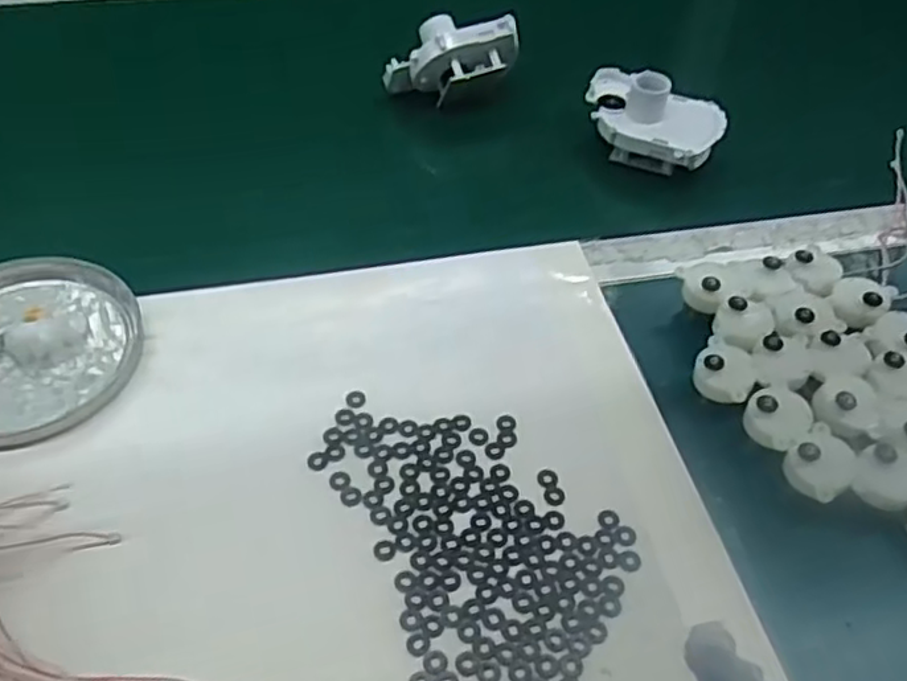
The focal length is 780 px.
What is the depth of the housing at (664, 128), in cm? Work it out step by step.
Opposite edges: (590, 117), (727, 118)
Physical size ≈ 9.9 cm
Size in pixels = √((727 - 590)² + (118 - 117)²) = 137 px
Distance = focal length × physical size / size in pixels = 780 × 9.9 / 137 = 56.4 cm
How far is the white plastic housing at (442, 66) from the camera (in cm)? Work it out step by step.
Opposite edges: (384, 87), (515, 21)
Physical size ≈ 11.3 cm
Size in pixels = √((515 - 384)² + (87 - 21)²) = 147 px
Distance = focal length × physical size / size in pixels = 780 × 11.3 / 147 = 60.0 cm
